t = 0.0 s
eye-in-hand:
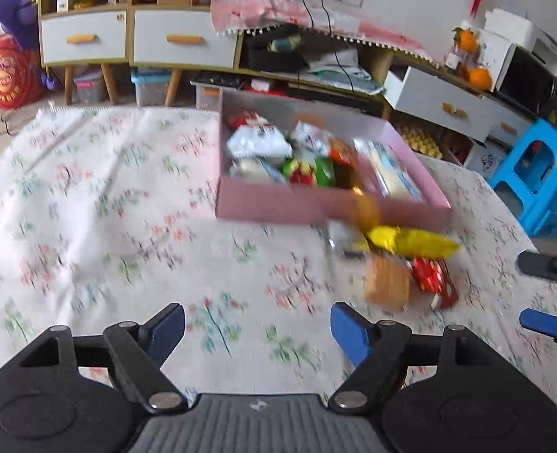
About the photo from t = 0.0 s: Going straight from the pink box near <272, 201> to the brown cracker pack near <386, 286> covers 118 mm.
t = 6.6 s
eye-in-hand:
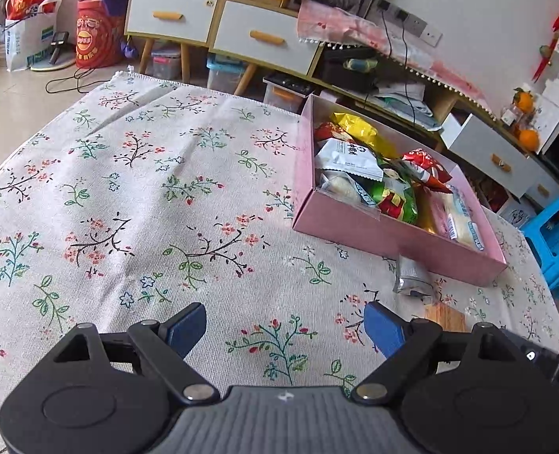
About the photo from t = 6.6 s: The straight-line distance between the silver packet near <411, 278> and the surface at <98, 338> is 230 mm.
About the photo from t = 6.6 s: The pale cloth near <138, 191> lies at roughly 216 mm from the camera.
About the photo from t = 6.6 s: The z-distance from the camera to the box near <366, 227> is 228 mm.
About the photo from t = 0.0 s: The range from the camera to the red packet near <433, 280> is 254 mm.
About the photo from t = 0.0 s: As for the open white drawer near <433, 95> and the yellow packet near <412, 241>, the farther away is the open white drawer.
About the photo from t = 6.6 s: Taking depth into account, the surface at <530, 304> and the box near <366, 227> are 329 mm apart.
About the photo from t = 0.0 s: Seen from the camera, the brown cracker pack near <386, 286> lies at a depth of 240 mm.
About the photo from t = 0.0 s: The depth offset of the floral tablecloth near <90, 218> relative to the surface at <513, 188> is -891 mm.
